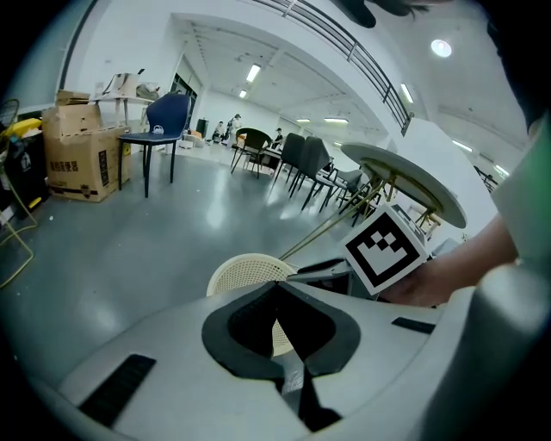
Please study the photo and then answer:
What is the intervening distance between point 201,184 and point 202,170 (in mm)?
486

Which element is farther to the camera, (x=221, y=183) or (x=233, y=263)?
(x=221, y=183)

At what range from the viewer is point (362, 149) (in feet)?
0.973

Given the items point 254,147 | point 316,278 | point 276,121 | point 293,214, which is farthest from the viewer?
point 276,121

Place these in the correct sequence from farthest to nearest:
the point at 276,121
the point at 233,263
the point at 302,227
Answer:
the point at 276,121 → the point at 302,227 → the point at 233,263

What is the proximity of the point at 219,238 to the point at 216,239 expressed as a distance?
2.3 cm

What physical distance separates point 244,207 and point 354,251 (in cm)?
112.0

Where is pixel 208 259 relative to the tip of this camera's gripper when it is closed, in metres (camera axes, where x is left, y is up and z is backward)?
(0.352, -0.175, -0.494)

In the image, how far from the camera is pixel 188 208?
2.798 feet

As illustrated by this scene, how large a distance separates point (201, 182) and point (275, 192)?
95.4 centimetres

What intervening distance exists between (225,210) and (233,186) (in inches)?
22.16

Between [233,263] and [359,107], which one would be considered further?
[359,107]

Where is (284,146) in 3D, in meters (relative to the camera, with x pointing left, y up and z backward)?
(-0.135, 1.063, -1.877)

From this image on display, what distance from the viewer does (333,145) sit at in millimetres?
5138

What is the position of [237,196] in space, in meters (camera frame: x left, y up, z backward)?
(0.396, 0.190, -1.295)

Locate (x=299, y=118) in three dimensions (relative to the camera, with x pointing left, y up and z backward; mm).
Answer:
(-1018, 4229, -4855)

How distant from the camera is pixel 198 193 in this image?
1.077 metres

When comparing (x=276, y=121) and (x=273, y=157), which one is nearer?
(x=273, y=157)

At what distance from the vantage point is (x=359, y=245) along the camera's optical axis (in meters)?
0.117

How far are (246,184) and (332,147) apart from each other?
17.399 ft

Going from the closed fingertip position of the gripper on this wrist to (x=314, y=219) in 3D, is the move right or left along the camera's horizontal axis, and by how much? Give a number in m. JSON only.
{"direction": "right", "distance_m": 0.465}

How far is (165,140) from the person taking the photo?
720mm

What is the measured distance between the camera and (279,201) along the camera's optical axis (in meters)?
1.584

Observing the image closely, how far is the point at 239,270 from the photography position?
0.386m

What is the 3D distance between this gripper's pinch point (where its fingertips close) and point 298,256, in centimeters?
85.1

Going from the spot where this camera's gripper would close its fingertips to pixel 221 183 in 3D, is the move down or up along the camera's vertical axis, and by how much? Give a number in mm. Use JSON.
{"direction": "up", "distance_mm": 433}

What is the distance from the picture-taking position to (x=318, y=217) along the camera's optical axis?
1626mm
